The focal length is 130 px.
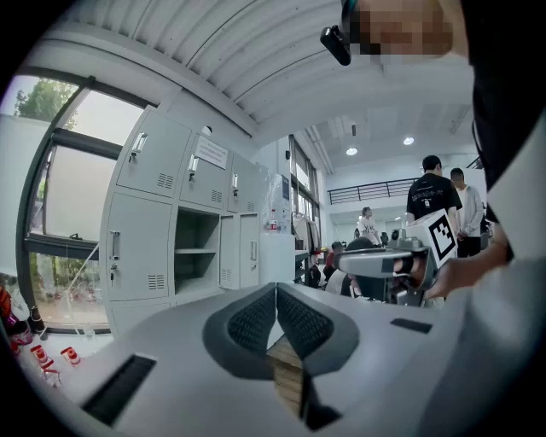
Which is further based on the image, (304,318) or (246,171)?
(246,171)

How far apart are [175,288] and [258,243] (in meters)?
0.52

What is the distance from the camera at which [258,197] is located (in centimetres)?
105.2

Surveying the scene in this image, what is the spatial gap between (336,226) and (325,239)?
1.53 metres

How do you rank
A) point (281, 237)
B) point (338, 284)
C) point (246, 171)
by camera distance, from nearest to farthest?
point (246, 171), point (281, 237), point (338, 284)

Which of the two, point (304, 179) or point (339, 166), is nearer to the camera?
point (304, 179)

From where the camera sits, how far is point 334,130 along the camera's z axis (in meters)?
4.24

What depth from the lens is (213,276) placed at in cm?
73.4

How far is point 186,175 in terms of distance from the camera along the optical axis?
0.57 m

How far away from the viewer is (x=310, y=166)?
562.6 centimetres

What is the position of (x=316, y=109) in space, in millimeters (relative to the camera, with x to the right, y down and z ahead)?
(502, -1294, 1212)

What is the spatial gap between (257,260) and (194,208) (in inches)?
16.50

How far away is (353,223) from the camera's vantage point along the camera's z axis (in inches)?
232.65

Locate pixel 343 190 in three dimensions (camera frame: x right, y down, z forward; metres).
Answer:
(3.597, -1.458, 6.095)

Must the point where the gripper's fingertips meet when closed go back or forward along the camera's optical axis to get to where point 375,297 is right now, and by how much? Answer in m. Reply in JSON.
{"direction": "forward", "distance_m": 0.059}

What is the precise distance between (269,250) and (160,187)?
861 millimetres

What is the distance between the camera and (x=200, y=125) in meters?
1.08

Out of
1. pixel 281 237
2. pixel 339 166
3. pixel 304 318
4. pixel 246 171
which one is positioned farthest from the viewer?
pixel 339 166

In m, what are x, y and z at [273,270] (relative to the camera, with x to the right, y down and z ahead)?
(-0.001, 0.451, 1.070)

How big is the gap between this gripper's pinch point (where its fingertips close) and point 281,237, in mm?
1092

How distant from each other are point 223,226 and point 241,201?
0.24 meters

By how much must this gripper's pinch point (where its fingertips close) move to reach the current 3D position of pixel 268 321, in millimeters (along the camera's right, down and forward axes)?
(-12, 29, -22)

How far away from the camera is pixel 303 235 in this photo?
7.997 feet

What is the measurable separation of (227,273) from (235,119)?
182.3cm

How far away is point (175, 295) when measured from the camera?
17.90 inches

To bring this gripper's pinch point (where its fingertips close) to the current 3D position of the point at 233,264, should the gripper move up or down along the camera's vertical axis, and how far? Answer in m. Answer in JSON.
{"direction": "down", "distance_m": 0.192}

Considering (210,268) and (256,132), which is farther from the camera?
(256,132)
